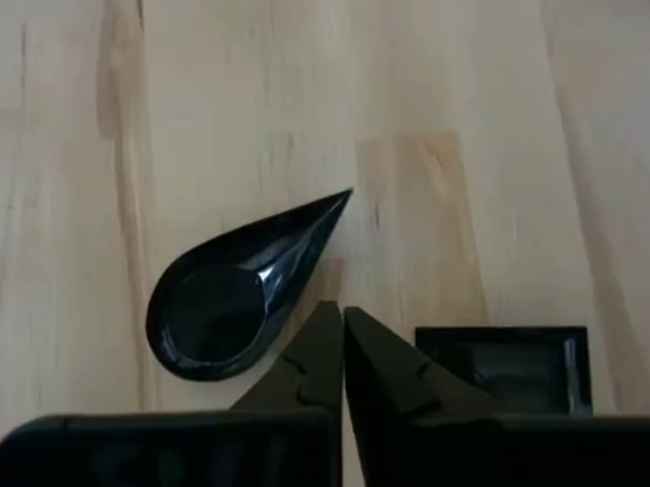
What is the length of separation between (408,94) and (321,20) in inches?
1.96

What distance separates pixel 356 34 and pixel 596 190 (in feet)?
0.390

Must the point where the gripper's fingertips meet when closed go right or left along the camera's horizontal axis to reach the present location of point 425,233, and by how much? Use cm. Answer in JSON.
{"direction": "right", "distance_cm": 3.6}

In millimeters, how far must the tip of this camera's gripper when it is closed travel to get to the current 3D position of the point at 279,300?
57

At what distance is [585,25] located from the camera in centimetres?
19.0

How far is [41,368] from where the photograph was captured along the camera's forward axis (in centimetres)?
17.5

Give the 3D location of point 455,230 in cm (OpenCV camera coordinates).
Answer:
(5.3, -0.5, 18.1)

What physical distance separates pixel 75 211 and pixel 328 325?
144mm

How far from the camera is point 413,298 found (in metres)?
0.178

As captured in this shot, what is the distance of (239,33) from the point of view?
190 millimetres

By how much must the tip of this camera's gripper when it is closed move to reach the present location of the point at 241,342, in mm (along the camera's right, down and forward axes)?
(-36, 17, 51)

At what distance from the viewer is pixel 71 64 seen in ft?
0.619

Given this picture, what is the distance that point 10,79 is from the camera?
188 millimetres

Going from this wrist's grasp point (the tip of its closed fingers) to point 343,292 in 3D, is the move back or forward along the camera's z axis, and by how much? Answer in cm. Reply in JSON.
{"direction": "forward", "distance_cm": 6.9}

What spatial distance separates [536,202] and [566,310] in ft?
0.147

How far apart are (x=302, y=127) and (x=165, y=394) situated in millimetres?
124

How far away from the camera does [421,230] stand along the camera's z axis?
0.594 feet

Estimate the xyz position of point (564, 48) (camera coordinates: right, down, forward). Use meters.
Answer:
(0.101, -0.083, 0.189)

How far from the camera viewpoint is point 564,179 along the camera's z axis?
0.601 ft

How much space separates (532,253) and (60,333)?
0.647ft

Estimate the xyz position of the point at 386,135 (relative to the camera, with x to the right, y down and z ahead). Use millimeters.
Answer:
(25, -45, 185)

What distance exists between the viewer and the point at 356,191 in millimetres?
183
